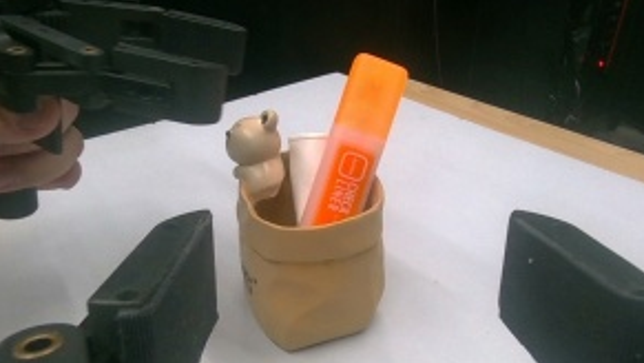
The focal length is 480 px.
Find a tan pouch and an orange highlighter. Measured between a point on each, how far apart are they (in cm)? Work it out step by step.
Tan pouch: at (313, 266), depth ≈ 21.0 cm
Orange highlighter: at (377, 78), depth ≈ 22.3 cm
Gap across the image ≈ 9.1 cm
Depth gap = 22.3 − 21.0 = 1.3 cm
Total distance = √(gap across the image² + depth gap²) = √(9.1² + 1.3²) = 9.2 cm
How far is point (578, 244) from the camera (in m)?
0.085
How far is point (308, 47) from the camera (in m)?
1.311
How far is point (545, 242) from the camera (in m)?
0.086
